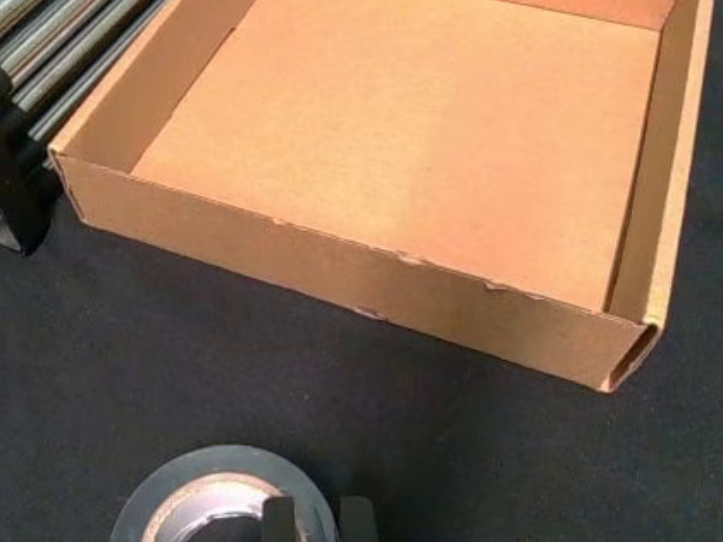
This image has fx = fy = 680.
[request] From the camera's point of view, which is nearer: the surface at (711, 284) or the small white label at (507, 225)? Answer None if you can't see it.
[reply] None
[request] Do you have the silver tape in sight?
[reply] Yes.
